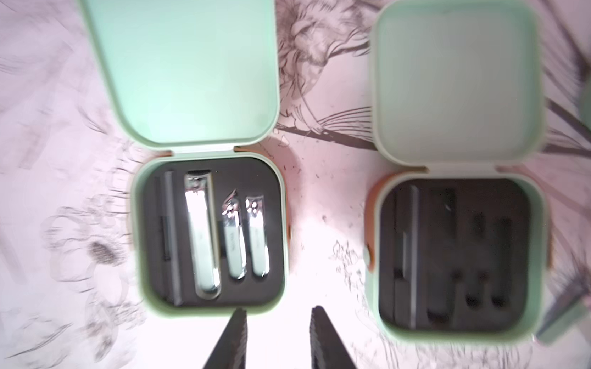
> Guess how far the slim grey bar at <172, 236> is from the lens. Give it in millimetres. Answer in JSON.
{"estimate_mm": 164}
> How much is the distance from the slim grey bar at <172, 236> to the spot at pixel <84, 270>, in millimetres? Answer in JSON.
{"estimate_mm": 86}
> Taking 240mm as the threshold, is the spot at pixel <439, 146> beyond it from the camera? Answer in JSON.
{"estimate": false}
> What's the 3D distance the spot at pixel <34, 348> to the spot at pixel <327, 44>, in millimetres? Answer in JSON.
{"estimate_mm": 322}
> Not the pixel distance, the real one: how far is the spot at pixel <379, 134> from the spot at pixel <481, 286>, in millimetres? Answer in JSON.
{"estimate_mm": 119}
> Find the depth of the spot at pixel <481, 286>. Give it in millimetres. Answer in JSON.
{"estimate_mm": 172}
